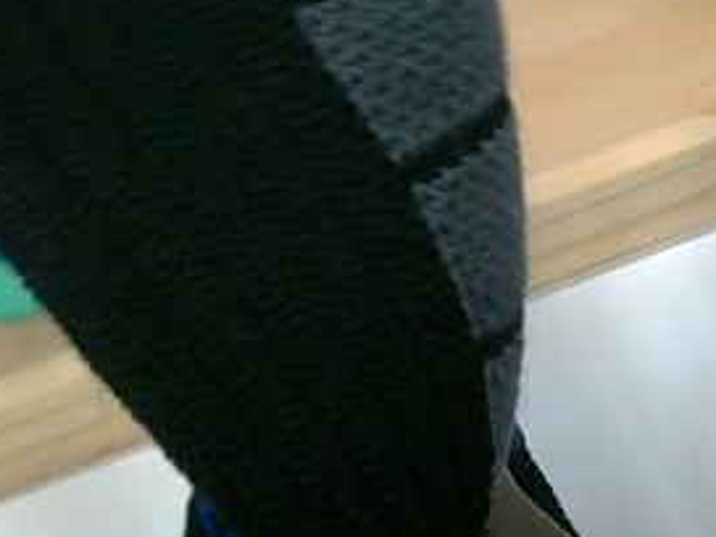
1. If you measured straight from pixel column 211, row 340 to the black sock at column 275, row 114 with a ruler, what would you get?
1.5cm
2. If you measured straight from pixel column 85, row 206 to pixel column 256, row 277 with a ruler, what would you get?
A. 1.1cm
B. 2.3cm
A
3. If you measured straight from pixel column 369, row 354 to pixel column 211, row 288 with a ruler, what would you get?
1.1cm
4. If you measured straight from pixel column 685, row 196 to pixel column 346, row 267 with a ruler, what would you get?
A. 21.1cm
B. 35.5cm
B
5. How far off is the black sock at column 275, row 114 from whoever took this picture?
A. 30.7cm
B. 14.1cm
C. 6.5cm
C
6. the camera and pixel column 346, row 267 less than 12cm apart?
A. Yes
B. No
A
